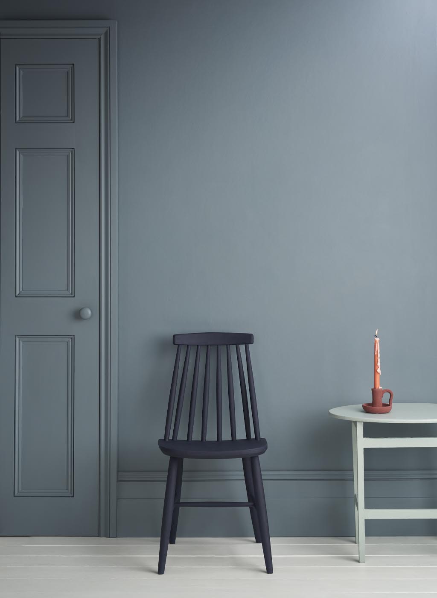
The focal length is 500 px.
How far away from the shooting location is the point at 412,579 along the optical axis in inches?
73.1

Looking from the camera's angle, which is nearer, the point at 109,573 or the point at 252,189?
the point at 109,573

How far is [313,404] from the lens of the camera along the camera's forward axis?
2.32 m

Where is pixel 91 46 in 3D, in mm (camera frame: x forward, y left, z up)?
(2338, 589, 1170)

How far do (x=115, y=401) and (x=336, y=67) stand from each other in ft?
6.07

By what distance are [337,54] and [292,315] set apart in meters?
1.23

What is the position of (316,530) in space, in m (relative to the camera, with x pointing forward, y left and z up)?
(2.27, -0.44, -1.05)

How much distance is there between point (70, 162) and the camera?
92.4 inches

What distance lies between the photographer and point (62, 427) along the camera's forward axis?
7.57 ft

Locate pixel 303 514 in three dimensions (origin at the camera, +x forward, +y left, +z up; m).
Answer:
(2.28, -0.39, -0.97)

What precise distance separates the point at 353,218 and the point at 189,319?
89 centimetres

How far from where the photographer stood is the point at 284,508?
7.48 feet

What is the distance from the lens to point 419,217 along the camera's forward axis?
2.34 meters

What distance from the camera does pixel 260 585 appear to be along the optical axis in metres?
1.82

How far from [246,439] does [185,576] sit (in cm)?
57

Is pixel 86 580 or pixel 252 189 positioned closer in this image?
pixel 86 580

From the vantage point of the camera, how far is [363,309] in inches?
91.9

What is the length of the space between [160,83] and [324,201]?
3.09 ft

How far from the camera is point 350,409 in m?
2.16

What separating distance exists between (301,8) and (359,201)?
94 centimetres
